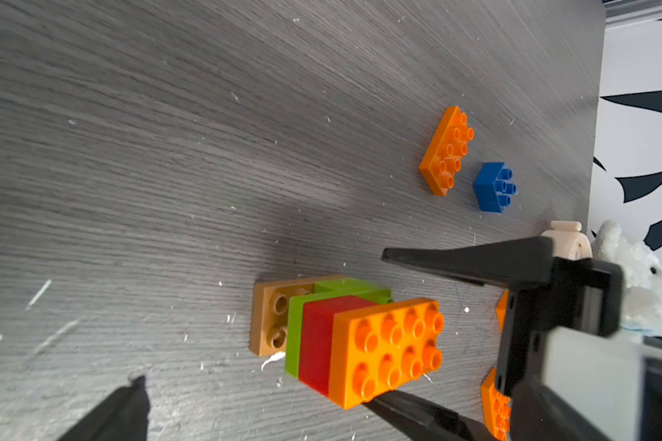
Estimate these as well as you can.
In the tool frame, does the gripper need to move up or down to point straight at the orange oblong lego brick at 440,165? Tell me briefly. It's down in the gripper's frame.
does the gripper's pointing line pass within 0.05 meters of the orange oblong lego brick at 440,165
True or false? false
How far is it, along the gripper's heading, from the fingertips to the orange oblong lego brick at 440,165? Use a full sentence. The axial distance from the jaws to the orange oblong lego brick at 440,165 is 0.208 meters.
